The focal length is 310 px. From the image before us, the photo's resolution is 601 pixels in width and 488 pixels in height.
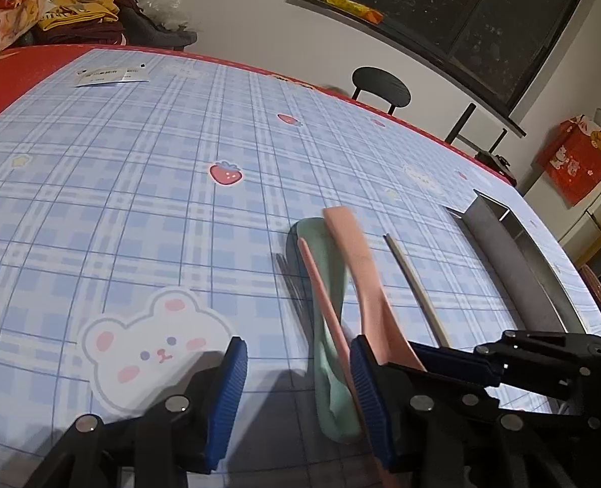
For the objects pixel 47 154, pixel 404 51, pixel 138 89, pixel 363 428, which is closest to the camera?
pixel 363 428

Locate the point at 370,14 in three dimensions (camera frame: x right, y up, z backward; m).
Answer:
(0.279, 0.933, -0.972)

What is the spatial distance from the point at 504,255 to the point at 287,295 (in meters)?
0.26

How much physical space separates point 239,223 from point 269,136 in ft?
0.46

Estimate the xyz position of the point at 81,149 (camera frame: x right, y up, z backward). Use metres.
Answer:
(-0.160, 0.073, -0.179)

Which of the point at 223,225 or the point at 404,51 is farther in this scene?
the point at 404,51

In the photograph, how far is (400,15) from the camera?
108.5cm

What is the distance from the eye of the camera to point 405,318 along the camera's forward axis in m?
0.19

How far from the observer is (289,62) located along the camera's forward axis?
3.626 feet

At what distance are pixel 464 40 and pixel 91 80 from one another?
169.7cm

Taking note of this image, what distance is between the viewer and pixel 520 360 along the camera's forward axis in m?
0.12

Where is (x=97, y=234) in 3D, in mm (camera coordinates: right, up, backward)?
(-108, 7, -140)

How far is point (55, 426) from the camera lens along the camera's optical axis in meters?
0.07

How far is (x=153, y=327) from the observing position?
0.12 m

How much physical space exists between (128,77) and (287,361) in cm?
35.4

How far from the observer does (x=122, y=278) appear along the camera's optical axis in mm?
130

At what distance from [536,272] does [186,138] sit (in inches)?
16.50

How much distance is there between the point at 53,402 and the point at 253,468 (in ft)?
0.28

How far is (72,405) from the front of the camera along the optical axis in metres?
0.08

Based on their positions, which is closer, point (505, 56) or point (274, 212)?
point (274, 212)

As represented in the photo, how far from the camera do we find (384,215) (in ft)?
0.88

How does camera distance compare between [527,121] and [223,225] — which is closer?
[223,225]

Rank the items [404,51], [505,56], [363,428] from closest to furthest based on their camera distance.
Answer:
[363,428] → [404,51] → [505,56]
